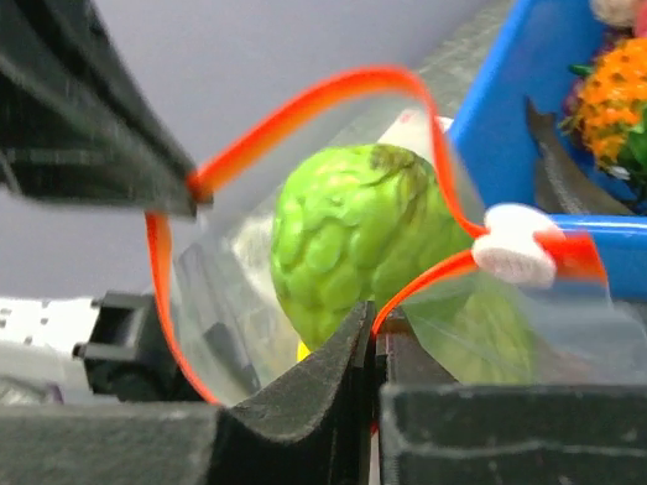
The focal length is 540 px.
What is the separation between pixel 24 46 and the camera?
8.28 inches

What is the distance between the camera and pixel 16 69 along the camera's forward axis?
20.8cm

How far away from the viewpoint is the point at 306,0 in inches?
26.64

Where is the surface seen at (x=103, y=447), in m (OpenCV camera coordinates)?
(-0.013, 0.013, 0.035)

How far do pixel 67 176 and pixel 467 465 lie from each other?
0.807 ft

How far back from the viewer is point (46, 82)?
0.696ft

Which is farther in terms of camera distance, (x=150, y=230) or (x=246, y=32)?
(x=246, y=32)

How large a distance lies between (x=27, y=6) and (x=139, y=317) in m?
0.293

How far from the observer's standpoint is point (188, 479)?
0.033m

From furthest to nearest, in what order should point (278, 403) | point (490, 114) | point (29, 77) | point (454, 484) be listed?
point (490, 114) → point (29, 77) → point (278, 403) → point (454, 484)

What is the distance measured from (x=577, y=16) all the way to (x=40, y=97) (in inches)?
18.06

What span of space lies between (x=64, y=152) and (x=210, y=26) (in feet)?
1.543

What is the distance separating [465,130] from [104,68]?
24.6 centimetres

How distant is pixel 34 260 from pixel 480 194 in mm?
584

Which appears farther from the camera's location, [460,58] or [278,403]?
[460,58]

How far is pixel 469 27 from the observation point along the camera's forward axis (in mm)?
718

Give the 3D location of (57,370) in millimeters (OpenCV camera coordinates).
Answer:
(-206, 101, 451)

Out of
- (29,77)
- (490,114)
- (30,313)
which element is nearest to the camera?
(29,77)

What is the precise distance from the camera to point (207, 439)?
3.4 cm

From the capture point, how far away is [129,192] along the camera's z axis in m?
0.235

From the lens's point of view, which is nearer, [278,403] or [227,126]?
[278,403]

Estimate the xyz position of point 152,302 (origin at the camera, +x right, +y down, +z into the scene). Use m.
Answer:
(-0.142, 0.051, 0.478)

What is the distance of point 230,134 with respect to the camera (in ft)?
2.372
